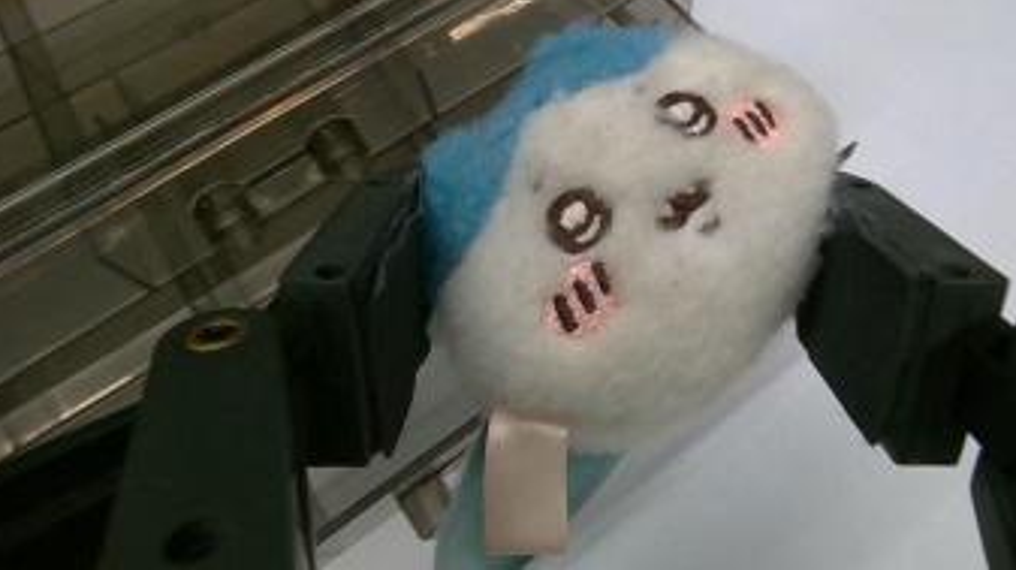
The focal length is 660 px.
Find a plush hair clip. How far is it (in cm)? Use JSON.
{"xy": [628, 194], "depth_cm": 7.3}
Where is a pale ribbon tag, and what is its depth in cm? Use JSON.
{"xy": [529, 441], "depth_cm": 7.3}
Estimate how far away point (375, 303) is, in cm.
7.1
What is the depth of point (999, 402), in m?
0.066
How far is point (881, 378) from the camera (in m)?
0.074
